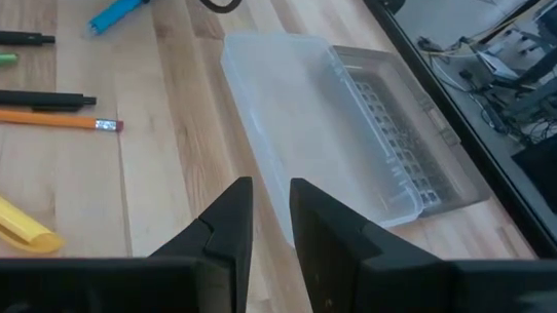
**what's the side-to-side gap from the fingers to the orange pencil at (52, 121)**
Around 5.6in left.

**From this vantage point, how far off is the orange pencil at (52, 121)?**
9.3in or so.

